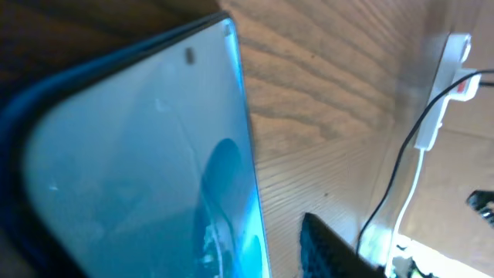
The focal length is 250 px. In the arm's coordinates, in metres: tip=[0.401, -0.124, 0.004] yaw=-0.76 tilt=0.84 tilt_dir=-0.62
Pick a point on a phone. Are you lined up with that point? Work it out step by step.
Phone: pixel (129, 191)
Going straight down, the gripper lands at: (228, 216)
Error right in the picture ≈ -0.037 m
Error up in the picture ≈ 0.029 m
Picture right, in the arm's axes = (cos(yaw), sin(yaw)) = (cos(-0.76), sin(-0.76)) = (0.725, -0.689)
Picture up, in the arm's axes = (-sin(yaw), cos(yaw)) = (0.689, 0.725)
Move = error right × picture right + error up × picture up = -0.037 × (0.725, -0.689) + 0.029 × (0.689, 0.725) = (-0.007, 0.047) m
Target = tip + move = (0.401, -0.124) + (-0.007, 0.047) = (0.394, -0.077) m
Length of the move = √((-0.007)² + 0.047²) = 0.048 m
Lined up (within 0.02 m)? 0.048 ≥ 0.02, so no
